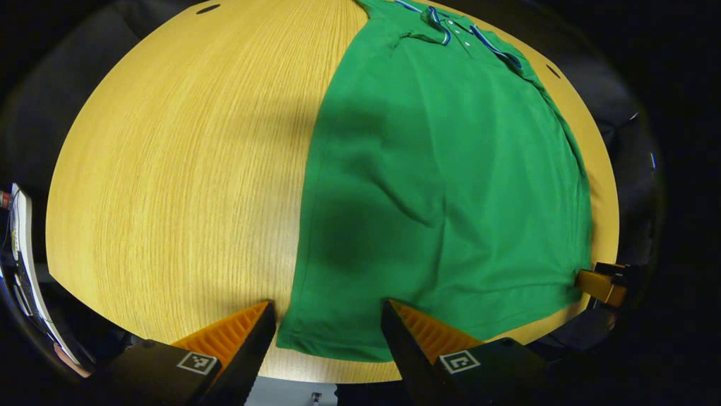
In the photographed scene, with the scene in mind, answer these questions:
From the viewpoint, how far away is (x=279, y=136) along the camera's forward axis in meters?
0.171

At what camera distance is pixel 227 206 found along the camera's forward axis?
0.502 feet

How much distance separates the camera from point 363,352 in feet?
0.462

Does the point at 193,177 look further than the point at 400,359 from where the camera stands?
Yes

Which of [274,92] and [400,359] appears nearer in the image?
[400,359]

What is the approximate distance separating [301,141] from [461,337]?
7.44 inches

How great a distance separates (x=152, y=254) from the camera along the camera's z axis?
134mm

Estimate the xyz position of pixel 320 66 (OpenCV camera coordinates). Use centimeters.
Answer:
(-3.6, -16.5, 19.5)

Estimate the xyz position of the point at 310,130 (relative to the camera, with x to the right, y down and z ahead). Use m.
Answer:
(-0.040, -0.069, 0.175)

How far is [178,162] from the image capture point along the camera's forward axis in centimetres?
15.4

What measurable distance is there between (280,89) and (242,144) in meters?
0.076

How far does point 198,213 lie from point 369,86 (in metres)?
0.199

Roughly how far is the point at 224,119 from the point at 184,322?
0.217 m

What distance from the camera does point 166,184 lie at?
0.148m

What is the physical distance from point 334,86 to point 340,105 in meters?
0.028

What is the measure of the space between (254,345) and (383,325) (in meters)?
0.094

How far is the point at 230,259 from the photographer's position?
0.145m

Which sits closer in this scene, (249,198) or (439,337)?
(439,337)

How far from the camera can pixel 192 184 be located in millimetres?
152

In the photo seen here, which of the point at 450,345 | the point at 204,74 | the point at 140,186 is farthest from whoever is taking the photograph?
the point at 204,74

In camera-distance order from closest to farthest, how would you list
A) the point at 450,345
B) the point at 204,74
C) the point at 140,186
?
the point at 450,345 < the point at 140,186 < the point at 204,74

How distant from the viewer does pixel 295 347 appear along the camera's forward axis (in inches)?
5.37

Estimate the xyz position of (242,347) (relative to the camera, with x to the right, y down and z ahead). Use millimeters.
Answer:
(-55, 80, 77)
